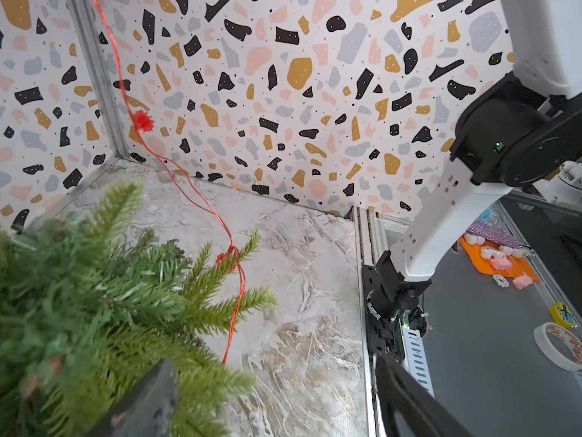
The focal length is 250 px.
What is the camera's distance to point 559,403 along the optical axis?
51.0cm

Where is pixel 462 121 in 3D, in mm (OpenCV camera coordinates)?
(209, -111, 328)

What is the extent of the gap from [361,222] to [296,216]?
0.192m

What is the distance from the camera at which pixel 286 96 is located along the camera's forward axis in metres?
0.630

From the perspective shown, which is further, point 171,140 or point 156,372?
point 171,140

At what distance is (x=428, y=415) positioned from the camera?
0.065 metres

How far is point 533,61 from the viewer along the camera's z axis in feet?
0.776

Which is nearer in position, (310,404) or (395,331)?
(310,404)

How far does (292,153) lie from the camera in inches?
28.14

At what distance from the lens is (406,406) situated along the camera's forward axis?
0.236 feet

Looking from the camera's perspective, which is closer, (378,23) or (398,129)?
(378,23)

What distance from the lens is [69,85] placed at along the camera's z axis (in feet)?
1.838

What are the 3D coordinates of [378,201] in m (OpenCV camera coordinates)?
(0.256, -0.047, 0.774)

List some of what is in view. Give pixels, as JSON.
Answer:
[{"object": "wire", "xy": [194, 193]}]

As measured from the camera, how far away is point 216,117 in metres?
0.672

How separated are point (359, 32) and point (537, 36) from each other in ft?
1.312

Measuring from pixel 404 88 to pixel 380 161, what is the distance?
0.168 metres

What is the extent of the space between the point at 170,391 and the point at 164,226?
1.833 ft
